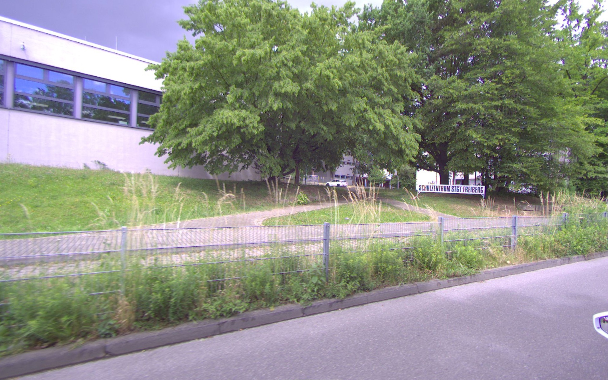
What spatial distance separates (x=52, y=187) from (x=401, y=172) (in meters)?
57.1

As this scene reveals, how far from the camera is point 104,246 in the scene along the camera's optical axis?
6493mm

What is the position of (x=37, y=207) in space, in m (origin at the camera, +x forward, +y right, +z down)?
(9.62, -8.30, 0.46)

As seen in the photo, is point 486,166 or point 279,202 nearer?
point 279,202

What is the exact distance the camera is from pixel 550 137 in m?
18.8

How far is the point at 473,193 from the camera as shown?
69.1 ft

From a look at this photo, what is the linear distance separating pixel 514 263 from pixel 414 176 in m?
57.7

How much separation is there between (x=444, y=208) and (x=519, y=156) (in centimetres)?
589

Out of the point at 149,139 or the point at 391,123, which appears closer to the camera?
the point at 391,123

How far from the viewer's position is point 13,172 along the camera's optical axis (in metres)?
11.5

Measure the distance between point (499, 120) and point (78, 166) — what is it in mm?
23096

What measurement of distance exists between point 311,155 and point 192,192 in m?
11.5

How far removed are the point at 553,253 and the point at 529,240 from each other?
98 centimetres

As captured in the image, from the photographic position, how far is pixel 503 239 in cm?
698

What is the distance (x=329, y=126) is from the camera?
16306 mm

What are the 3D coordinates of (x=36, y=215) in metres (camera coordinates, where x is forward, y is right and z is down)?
(9.21, -7.96, 0.65)

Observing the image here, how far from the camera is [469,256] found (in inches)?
226

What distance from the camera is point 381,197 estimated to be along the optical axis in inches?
768

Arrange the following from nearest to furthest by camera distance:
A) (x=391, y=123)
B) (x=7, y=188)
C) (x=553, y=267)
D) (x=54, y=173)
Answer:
(x=553, y=267), (x=7, y=188), (x=54, y=173), (x=391, y=123)

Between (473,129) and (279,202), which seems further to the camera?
(473,129)

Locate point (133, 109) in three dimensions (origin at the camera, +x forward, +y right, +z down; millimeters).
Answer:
(21070, -11690, -5398)

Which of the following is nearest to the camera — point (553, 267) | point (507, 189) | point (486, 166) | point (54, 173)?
point (553, 267)

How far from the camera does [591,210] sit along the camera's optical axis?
9215mm
